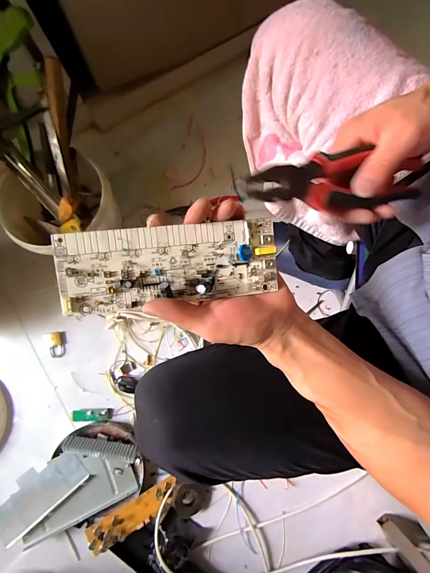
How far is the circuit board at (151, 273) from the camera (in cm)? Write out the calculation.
Edges: (55, 274), (275, 259)
Physical size ≈ 19.2 cm
Size in pixels = √((275 - 55)² + (274 - 259)²) = 221 px
Focal length ≈ 310 px
Distance from the camera = focal length × physical size / size in pixels = 310 × 19.2 / 221 = 26.9 cm
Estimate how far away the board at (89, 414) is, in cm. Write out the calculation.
Edges: (71, 416), (113, 414)
Physical size ≈ 9.6 cm
Size in pixels = √((113 - 71)² + (416 - 414)²) = 42 px
Distance from the camera = focal length × physical size / size in pixels = 310 × 9.6 / 42 = 70.9 cm
